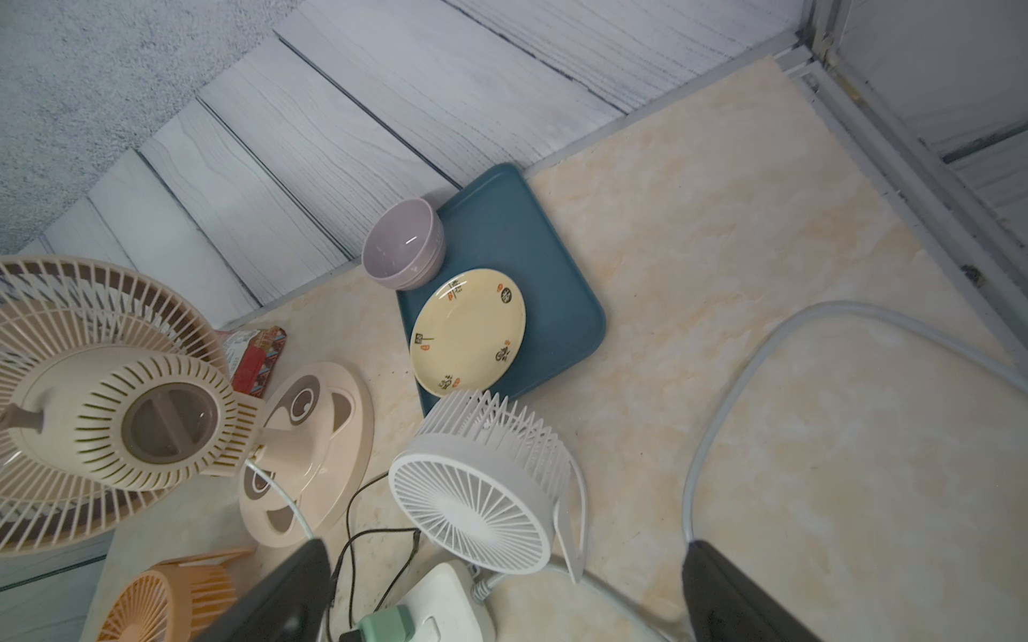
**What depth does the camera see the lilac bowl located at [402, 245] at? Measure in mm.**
The camera is 486mm from the lilac bowl located at [402, 245].

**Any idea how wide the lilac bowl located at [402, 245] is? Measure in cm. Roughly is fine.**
12cm wide.

